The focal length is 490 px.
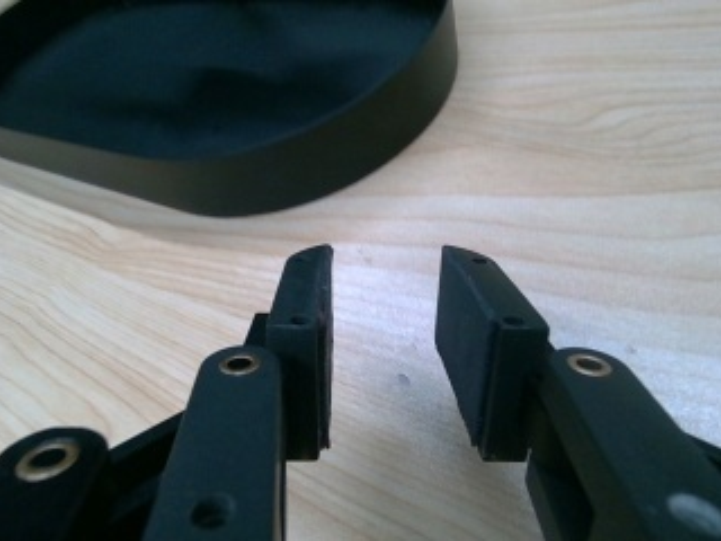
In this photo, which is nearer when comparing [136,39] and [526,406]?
[526,406]

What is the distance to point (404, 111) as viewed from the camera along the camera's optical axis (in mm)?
165

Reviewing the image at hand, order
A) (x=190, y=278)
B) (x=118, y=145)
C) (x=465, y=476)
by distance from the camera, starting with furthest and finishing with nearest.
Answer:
(x=118, y=145) > (x=190, y=278) > (x=465, y=476)

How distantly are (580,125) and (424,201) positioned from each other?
58 millimetres

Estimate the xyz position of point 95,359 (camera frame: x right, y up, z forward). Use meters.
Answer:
(-0.087, -0.029, 0.158)

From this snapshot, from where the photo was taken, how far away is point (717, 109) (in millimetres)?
153

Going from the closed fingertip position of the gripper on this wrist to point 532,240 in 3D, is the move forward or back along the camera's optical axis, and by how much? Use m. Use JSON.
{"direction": "forward", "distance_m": 0.030}

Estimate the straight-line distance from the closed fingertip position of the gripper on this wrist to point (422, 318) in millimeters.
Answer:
28

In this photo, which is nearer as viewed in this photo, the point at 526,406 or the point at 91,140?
the point at 526,406

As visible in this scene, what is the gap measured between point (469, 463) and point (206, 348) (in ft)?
0.274

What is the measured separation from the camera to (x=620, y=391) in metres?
0.064

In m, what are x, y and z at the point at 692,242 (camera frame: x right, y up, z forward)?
(0.087, 0.007, 0.130)

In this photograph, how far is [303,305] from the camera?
80 millimetres

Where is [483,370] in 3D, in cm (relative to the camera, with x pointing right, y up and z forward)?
(1.9, -1.6, 7.7)

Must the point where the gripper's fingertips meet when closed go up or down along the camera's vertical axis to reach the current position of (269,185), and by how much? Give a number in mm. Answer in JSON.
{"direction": "up", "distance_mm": 35}

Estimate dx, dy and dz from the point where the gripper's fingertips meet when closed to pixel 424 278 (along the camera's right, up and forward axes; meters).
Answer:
(0.013, 0.004, 0.032)

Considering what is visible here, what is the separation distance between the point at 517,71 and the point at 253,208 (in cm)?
11.2

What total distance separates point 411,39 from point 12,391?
205 millimetres

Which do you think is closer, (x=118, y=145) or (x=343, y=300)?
(x=343, y=300)

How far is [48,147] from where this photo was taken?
0.199m

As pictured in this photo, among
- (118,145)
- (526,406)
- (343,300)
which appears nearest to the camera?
(526,406)

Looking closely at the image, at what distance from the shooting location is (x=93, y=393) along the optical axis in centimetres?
15.0

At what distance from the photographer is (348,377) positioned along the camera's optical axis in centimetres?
13.3

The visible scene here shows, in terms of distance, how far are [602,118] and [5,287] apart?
230 mm

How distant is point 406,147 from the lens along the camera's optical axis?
0.582 ft

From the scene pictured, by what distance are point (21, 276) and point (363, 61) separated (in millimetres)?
168

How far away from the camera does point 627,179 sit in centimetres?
14.7
